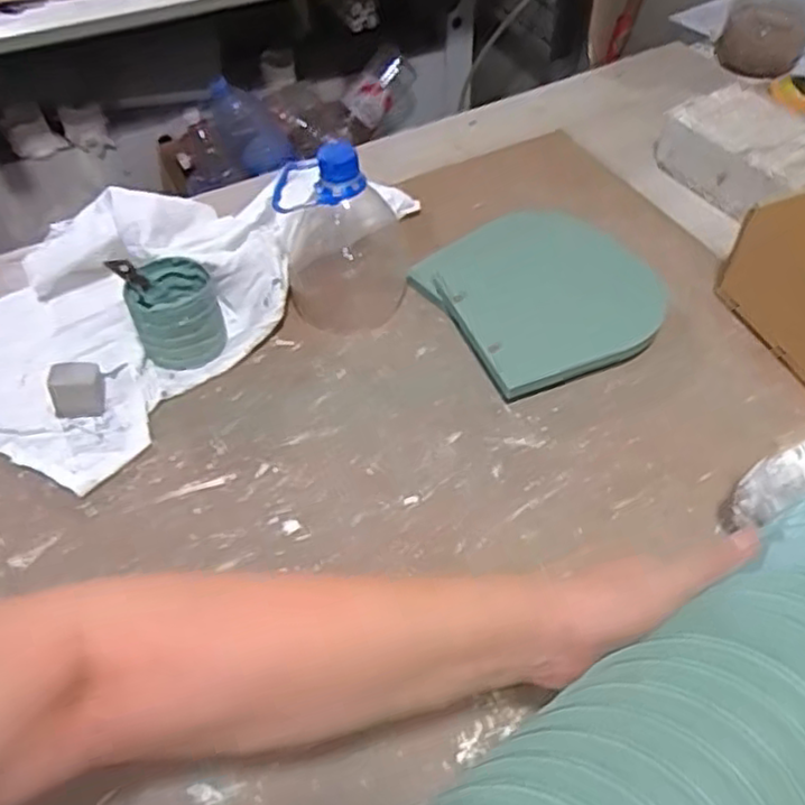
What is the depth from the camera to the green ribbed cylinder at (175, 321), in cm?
59.2
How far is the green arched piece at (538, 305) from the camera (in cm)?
64.1
